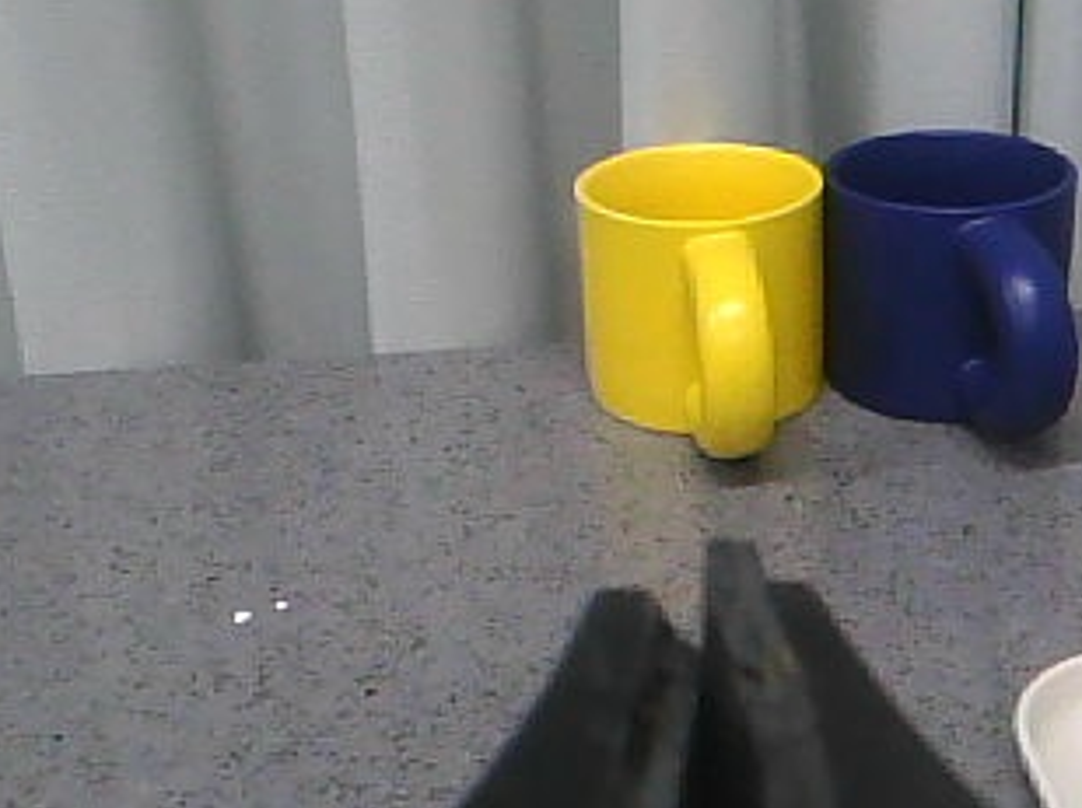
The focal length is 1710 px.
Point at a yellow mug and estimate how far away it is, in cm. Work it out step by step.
Location: (702, 232)
Edge pixels: (586, 300), (821, 300)
Apparent size = 821 - 586 = 235 px
Physical size ≈ 8.3 cm
Depth = focal length × physical size / apparent size = 1710 × 8.3 / 235 = 60.4 cm
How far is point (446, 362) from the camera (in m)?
0.666
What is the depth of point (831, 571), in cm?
51.8
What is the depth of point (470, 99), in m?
0.649
